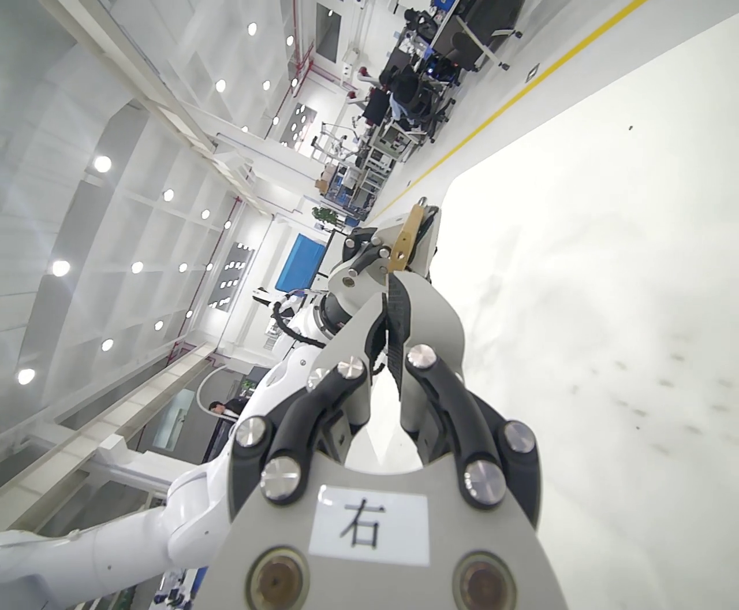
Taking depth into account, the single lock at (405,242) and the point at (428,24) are 465.6 cm apart.
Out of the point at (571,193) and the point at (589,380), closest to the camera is the point at (589,380).
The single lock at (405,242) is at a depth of 18.6 cm.
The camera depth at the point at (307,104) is 567.7 cm.
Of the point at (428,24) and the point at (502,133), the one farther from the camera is the point at (428,24).
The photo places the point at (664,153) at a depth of 20.6 cm.
